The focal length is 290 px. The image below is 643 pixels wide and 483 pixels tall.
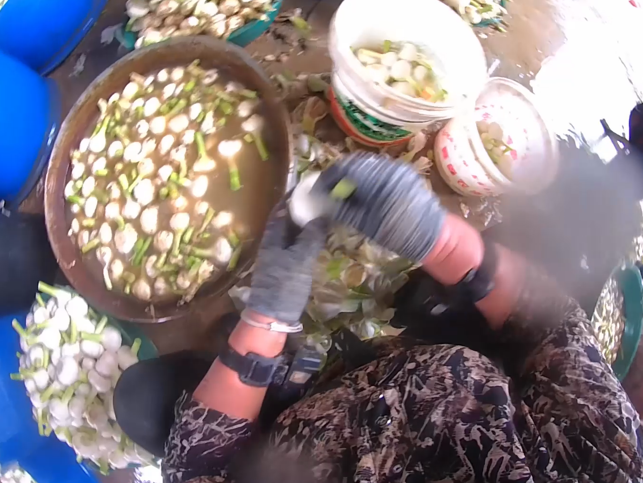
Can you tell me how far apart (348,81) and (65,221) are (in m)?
0.728

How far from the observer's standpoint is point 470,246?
263mm

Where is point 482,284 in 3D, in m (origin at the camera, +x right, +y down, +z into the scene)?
(0.163, 0.042, 0.263)

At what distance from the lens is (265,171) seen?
1.816ft

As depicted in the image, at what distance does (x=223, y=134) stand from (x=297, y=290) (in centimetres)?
42.5

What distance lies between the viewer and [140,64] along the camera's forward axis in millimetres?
511

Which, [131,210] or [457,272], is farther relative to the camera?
[131,210]

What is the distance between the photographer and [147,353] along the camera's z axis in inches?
26.58

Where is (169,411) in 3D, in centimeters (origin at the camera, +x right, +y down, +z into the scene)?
(-18.0, 20.5, 27.4)

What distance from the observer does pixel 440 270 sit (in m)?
0.269

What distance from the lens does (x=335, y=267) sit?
0.566 m

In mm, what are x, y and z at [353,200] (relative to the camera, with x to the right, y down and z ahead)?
(30, -37, 267)

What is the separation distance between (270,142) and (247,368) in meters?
0.426

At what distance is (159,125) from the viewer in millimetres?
546

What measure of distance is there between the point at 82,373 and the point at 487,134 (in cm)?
113.7

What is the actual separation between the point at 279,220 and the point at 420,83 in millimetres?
523

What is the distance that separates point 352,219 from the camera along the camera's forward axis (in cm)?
27.4

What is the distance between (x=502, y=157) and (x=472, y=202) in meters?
0.158

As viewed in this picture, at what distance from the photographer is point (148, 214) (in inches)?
21.26
